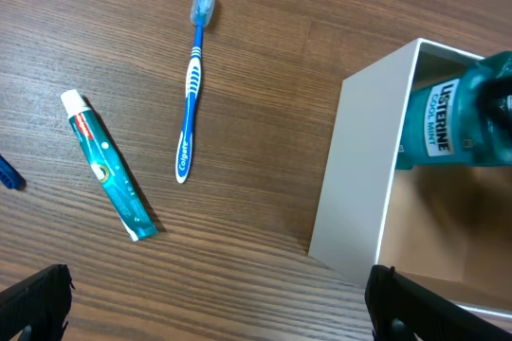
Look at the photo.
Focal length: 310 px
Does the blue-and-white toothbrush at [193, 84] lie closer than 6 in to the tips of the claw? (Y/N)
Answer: N.
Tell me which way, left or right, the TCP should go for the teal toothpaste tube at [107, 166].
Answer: Left.
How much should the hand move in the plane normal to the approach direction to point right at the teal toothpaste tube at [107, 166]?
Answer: 3.8 in left, 1.6 in down.
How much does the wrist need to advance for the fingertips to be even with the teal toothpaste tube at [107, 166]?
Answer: Approx. 6.6 in.
